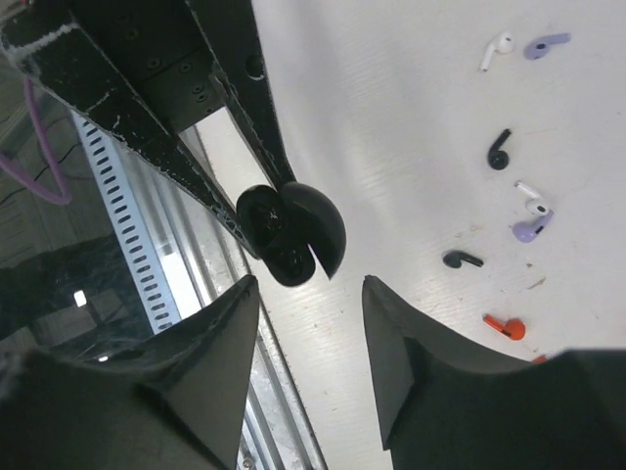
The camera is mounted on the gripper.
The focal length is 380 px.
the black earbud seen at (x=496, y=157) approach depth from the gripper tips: 15.8cm
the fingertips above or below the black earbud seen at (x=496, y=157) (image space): below
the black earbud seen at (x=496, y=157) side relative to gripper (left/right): right
